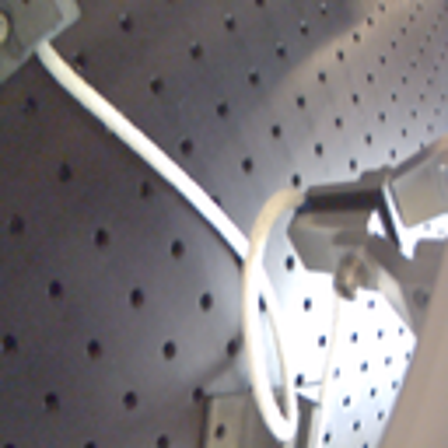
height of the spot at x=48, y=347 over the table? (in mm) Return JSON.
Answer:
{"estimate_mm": 0}
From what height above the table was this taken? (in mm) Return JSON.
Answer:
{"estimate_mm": 144}
